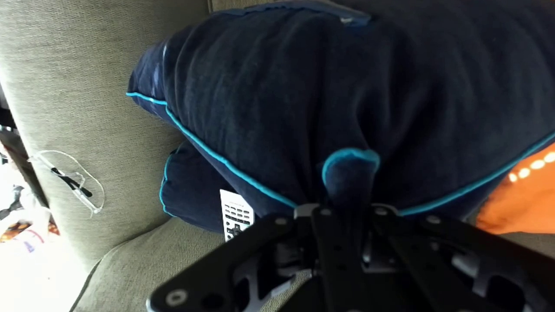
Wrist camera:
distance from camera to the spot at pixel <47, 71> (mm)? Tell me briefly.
About 488 millimetres.
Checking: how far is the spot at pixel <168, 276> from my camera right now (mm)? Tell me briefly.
Roughly 536 millimetres from the viewpoint.
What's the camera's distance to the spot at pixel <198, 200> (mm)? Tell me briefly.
It's 481 millimetres away.
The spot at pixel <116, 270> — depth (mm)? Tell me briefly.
About 566 millimetres.
